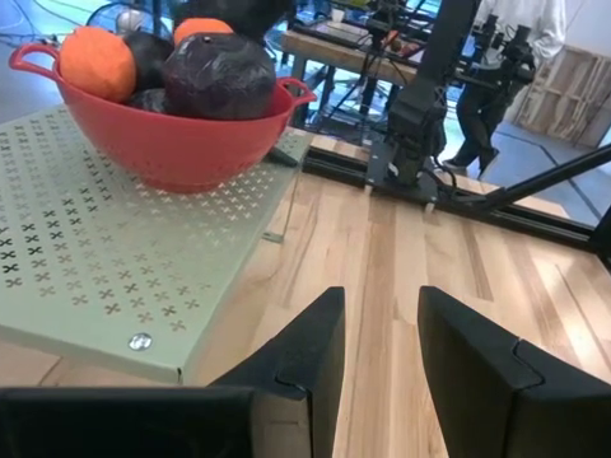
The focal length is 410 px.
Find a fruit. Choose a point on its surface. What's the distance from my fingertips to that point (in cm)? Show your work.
Where the fingertips would meet: at (388, 304), depth ≈ 11.0 cm
Fruit: at (218, 79), depth ≈ 23.1 cm
Forward = object depth - fingertip depth = 23.1 - 11.0 = 12.1 cm
Right of the fingertips ≈ -8.4 cm
Down from the fingertips ≈ -10.5 cm
Straight-line distance = √(forward² + right² + down²) = √(12.1² + (-8.4)² + (-10.5)²) = 18.1 cm
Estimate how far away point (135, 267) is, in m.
0.23
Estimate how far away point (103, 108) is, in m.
0.23
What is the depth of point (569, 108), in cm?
451.9
